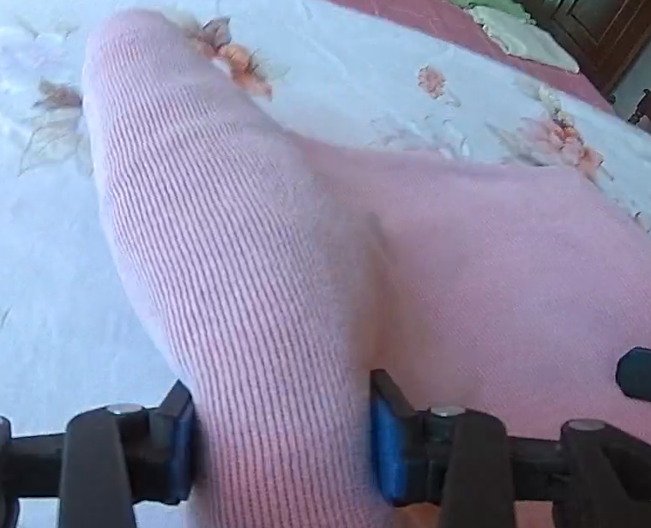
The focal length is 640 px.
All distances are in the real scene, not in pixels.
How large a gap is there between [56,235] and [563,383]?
18.2 centimetres

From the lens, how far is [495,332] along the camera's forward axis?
0.21 metres

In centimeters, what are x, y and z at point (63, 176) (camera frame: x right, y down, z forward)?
(-10.1, -3.3, 23.1)

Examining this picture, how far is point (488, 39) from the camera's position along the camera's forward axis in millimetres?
1363

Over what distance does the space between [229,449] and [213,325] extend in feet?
0.09

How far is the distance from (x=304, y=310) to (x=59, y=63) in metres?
0.21

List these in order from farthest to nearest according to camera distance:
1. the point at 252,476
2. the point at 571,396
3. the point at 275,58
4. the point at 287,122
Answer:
the point at 275,58
the point at 287,122
the point at 571,396
the point at 252,476

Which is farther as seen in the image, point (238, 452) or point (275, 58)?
point (275, 58)

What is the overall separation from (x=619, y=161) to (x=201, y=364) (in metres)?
0.48

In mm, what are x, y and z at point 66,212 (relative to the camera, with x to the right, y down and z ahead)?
(-95, -18, 221)

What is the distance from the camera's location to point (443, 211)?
0.811ft

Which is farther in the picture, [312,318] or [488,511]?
[312,318]

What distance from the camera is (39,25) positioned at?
0.927 feet

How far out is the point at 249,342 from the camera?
0.411 feet

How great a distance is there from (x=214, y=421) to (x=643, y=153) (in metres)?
0.56

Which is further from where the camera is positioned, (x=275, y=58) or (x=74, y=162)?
(x=275, y=58)

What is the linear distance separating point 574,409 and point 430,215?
9.2cm

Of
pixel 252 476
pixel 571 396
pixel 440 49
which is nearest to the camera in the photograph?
pixel 252 476

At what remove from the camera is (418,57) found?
44.7 centimetres

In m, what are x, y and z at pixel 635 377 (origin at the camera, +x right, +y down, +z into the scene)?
(0.103, 0.039, 0.193)

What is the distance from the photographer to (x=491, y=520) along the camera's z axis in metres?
0.07

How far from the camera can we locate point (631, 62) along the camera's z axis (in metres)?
2.92

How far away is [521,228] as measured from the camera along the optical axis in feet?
0.83
